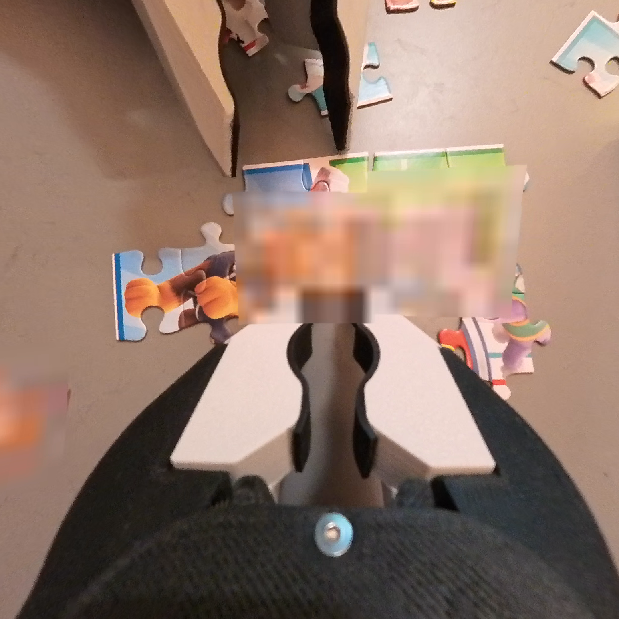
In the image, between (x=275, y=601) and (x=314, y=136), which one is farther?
(x=314, y=136)

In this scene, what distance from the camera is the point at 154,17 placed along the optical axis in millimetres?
101

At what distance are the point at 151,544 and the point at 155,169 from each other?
169 mm

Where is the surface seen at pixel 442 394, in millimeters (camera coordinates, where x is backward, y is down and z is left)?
(-76, 21, -33)

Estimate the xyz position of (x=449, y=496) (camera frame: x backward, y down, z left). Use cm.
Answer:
(-5.8, 3.5, -2.6)

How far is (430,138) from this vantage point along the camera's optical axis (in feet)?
0.532

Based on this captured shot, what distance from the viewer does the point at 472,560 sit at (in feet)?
0.148

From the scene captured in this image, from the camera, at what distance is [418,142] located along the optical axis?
0.162 metres

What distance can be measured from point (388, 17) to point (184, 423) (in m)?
0.218

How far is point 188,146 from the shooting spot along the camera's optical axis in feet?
0.560

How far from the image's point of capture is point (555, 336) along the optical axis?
0.148 meters

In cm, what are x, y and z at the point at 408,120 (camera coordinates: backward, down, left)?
(-16.4, -9.8, -5.2)

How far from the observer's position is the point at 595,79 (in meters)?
0.157

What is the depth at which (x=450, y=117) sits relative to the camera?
0.162 meters

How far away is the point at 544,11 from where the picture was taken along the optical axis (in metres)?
0.164

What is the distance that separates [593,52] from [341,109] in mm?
144

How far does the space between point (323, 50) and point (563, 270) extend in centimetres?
15.1

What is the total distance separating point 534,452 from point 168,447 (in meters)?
0.075

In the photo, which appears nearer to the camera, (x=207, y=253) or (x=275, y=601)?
(x=275, y=601)
